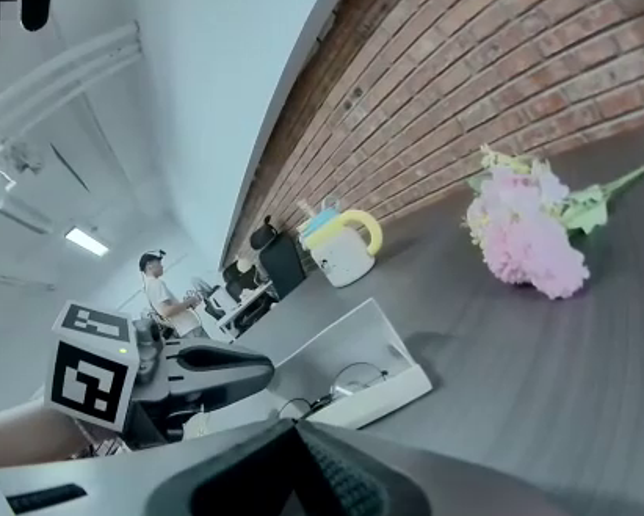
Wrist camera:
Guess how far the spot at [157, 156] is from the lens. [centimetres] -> around 249.6 centimetres
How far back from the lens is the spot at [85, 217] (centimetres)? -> around 242.5 centimetres
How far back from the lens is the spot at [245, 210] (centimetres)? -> around 206.6 centimetres
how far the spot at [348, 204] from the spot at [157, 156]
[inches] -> around 106.5 inches
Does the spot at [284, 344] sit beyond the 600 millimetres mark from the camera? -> no
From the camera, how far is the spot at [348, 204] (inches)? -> around 46.2 inches
